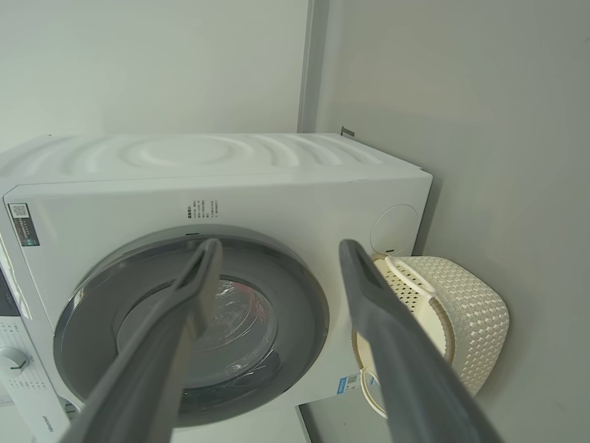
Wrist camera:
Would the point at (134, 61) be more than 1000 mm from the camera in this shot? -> No.
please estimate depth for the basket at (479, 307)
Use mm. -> I'd estimate 422 mm.
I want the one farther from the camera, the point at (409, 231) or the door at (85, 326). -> That's the point at (409, 231).
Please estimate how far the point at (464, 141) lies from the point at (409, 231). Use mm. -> Roughly 180 mm.
